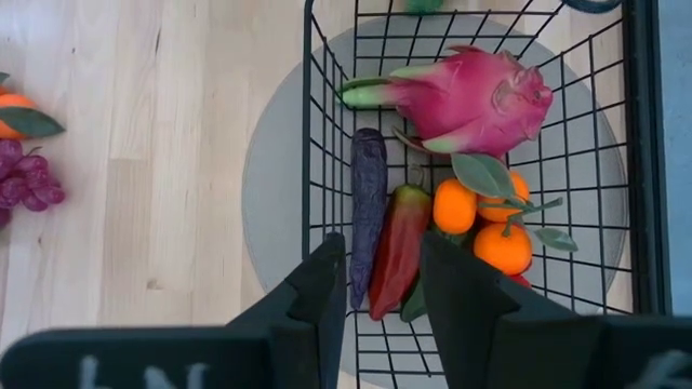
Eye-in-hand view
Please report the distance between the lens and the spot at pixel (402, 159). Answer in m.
The spot at pixel (402, 159) sits about 0.350 metres away.
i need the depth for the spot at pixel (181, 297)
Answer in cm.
It's 34.8 centimetres away.
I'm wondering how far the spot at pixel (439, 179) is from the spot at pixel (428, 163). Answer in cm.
Estimated: 1.9 centimetres.
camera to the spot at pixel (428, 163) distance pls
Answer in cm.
34.9 centimetres from the camera.
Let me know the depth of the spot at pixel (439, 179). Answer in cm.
Looks like 34.7 centimetres.
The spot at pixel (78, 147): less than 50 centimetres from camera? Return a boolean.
true
